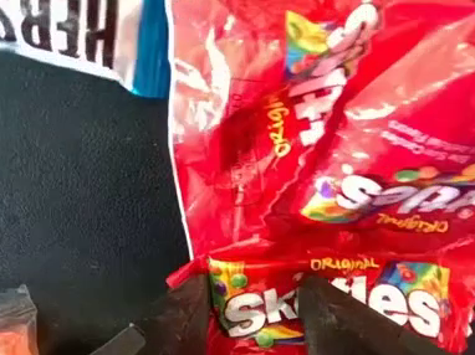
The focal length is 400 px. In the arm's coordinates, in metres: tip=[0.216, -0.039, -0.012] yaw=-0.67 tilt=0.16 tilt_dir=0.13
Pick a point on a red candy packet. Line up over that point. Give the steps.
Red candy packet: at (387, 303)
Spot straight below the gripper: (258, 296)
Error right in the picture: about 0.031 m
Error up in the picture: about 0.001 m
Picture right, in the arm's axes = (cos(yaw), sin(yaw)) = (cos(-0.67), sin(-0.67)) = (0.784, -0.621)
Picture up, in the arm's axes = (-sin(yaw), cos(yaw)) = (0.621, 0.784)
Move = error right * picture right + error up * picture up = 0.031 * (0.784, -0.621) + 0.001 * (0.621, 0.784) = (0.025, -0.018) m
Target = tip + move = (0.216, -0.039) + (0.025, -0.018) = (0.241, -0.057) m
Distance to move = sqrt(0.025^2 + (-0.018)^2) = 0.031 m
Lined up already (within 0.02 m)? 0.031 >= 0.02, so no
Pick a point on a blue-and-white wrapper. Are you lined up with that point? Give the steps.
Blue-and-white wrapper: at (8, 30)
Spot straight below the gripper: (258, 296)
Error right in the picture: about -0.053 m
Error up in the picture: about 0.064 m
Picture right, in the arm's axes = (cos(yaw), sin(yaw)) = (cos(-0.67), sin(-0.67)) = (0.784, -0.621)
Picture up, in the arm's axes = (-sin(yaw), cos(yaw)) = (0.621, 0.784)
Move = error right * picture right + error up * picture up = -0.053 * (0.784, -0.621) + 0.064 * (0.621, 0.784) = (-0.002, 0.083) m
Target = tip + move = (0.216, -0.039) + (-0.002, 0.083) = (0.214, 0.044) m
Distance to move = sqrt((-0.002)^2 + 0.083^2) = 0.083 m
Lined up (within 0.02 m)? 0.083 >= 0.02, so no
